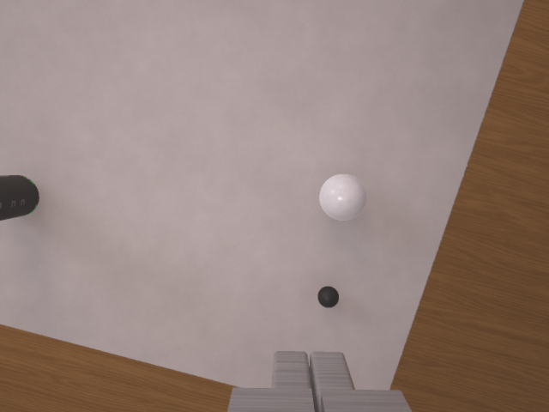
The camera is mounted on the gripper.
farther from viewpoint pixel column 105, row 384 vs the ball at column 343, row 196	Pixel column 105, row 384.
pixel column 193, row 21 distance to camera	44cm.
depth at pixel column 415, row 88	44cm.
